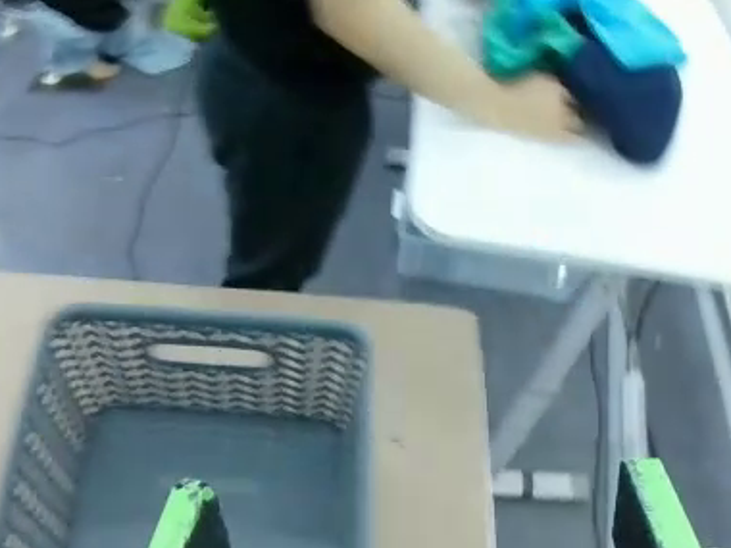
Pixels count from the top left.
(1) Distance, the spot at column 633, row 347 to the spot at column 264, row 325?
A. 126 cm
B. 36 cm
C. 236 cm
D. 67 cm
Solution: A. 126 cm
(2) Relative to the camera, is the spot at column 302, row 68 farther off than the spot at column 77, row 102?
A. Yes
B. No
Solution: B. No
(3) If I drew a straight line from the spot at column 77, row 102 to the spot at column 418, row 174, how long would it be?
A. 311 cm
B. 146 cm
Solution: B. 146 cm
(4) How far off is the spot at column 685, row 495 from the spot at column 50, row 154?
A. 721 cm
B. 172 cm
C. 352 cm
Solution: B. 172 cm
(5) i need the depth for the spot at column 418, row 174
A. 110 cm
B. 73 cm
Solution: B. 73 cm
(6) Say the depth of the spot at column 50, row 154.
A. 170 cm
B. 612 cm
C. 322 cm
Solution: A. 170 cm
